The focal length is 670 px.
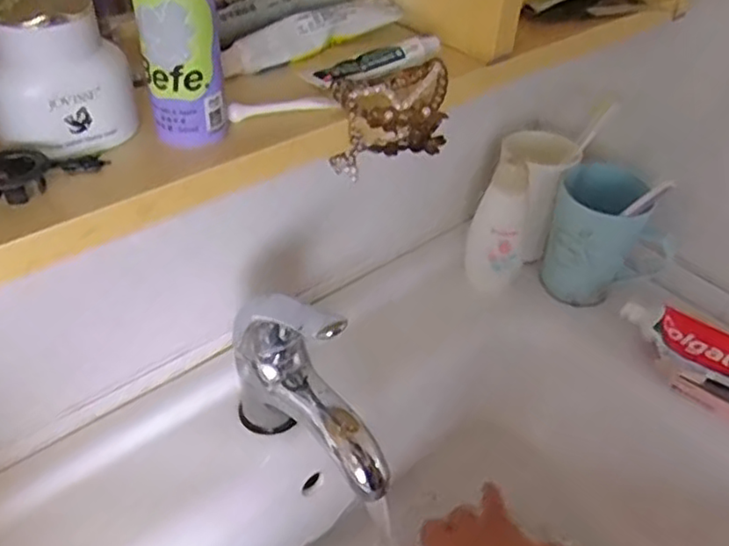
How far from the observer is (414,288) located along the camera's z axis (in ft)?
2.156

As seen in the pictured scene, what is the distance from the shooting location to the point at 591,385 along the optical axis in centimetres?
62.1

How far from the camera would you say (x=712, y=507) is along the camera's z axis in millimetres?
589

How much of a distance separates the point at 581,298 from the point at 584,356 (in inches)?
2.81

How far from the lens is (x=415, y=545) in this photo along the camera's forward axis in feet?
1.819

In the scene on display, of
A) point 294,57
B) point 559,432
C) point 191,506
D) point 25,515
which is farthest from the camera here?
point 559,432

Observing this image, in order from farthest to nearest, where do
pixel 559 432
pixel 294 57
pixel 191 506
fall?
1. pixel 559 432
2. pixel 191 506
3. pixel 294 57

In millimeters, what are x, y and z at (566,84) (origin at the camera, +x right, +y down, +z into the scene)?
(203, -190, 670)

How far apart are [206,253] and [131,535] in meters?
0.221

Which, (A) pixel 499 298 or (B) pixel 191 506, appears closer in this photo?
(B) pixel 191 506

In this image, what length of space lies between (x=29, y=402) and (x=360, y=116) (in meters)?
0.313

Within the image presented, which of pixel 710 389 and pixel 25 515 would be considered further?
pixel 710 389

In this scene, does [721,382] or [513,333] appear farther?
[513,333]

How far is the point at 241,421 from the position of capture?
0.541 m

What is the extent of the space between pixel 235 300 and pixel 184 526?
0.595 ft

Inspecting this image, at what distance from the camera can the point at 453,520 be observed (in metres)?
0.546

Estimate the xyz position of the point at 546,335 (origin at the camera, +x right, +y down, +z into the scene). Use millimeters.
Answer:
(175, 60, 639)

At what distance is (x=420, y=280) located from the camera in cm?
65.9

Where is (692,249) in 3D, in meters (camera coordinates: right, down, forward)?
(0.324, -0.023, 0.657)

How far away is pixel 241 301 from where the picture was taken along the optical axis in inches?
21.96

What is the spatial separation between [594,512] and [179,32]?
56.5cm

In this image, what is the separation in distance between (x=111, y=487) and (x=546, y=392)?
0.394m

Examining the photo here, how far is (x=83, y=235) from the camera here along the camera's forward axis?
0.907ft
